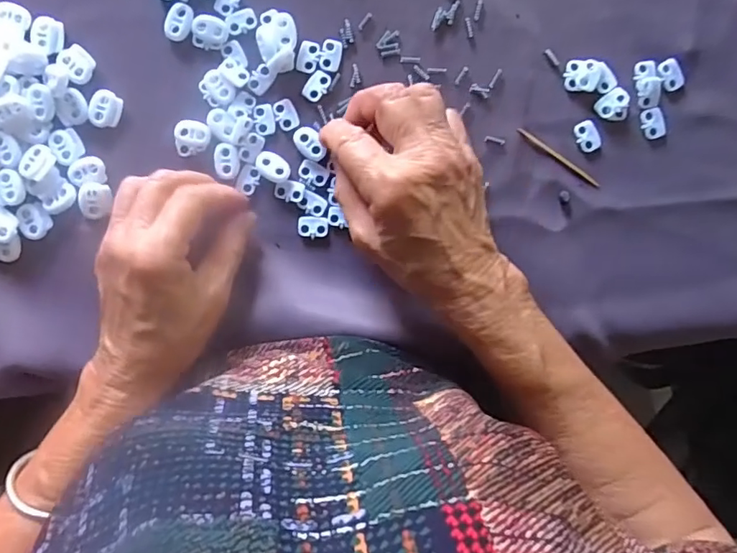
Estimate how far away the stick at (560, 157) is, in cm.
32.7
